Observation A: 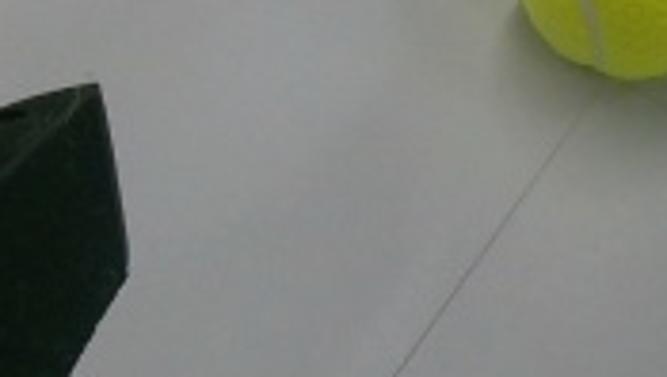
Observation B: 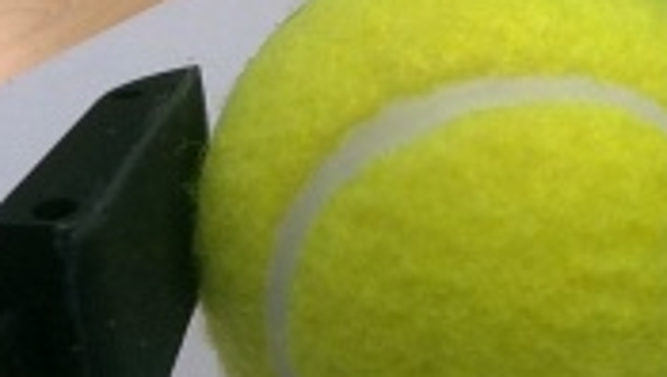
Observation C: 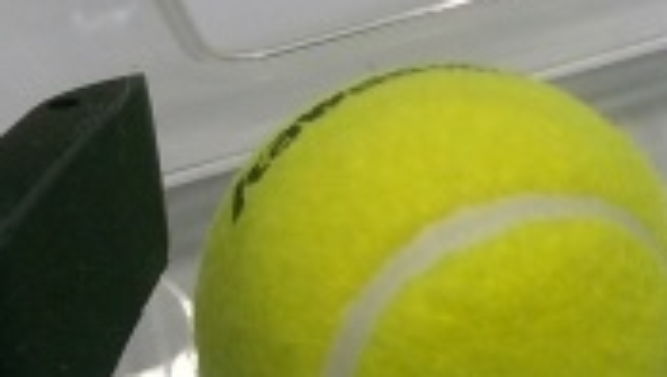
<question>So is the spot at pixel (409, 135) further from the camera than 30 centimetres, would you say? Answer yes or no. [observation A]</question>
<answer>no</answer>
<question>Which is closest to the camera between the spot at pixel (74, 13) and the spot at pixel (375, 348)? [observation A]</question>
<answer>spot at pixel (375, 348)</answer>
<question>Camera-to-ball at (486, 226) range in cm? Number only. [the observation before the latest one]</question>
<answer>7.7</answer>
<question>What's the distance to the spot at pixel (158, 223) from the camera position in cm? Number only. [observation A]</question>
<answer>21.5</answer>
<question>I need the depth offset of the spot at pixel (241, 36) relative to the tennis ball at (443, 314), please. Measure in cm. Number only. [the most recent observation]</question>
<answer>8.8</answer>
